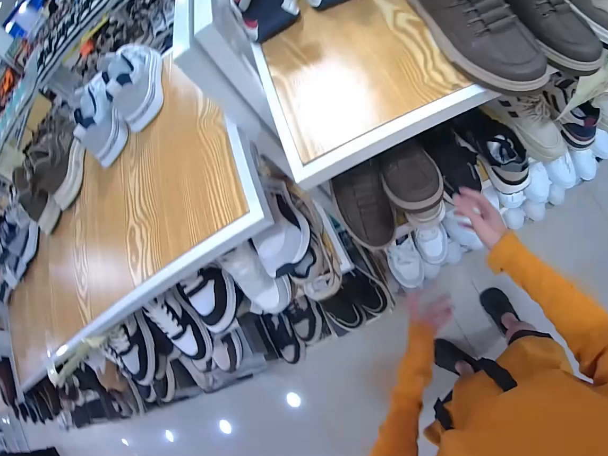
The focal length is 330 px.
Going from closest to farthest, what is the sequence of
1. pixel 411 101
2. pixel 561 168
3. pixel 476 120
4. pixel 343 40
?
pixel 411 101 → pixel 343 40 → pixel 476 120 → pixel 561 168

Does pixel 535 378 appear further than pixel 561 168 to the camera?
No

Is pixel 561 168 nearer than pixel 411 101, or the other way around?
pixel 411 101

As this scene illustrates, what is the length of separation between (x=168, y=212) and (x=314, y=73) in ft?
0.928

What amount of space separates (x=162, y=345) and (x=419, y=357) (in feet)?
2.245

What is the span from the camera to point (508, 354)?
0.537 m

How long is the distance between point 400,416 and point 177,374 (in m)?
0.980

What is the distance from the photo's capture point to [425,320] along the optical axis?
53.6cm

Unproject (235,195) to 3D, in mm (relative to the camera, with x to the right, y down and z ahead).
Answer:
(-88, -39, 407)

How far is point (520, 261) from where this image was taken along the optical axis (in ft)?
1.305

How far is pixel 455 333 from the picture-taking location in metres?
1.259

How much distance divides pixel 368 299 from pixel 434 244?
27.4cm

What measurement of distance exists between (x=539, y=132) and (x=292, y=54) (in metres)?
0.532

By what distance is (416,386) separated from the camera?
1.583 feet

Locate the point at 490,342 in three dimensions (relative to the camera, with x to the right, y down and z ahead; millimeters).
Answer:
(765, 513, 1167)

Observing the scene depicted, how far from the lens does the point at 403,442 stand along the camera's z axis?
42.0 centimetres

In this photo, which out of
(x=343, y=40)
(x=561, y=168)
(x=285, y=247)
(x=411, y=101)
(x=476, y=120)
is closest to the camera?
(x=411, y=101)

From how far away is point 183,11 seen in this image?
1.135 feet

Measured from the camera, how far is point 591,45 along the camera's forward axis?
225 millimetres

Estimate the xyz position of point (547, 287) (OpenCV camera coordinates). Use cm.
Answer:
(33.5, 9.2, 35.9)

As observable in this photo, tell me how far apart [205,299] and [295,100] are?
16.43 inches

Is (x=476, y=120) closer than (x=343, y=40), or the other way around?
(x=343, y=40)

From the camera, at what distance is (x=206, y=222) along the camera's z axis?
16.27 inches
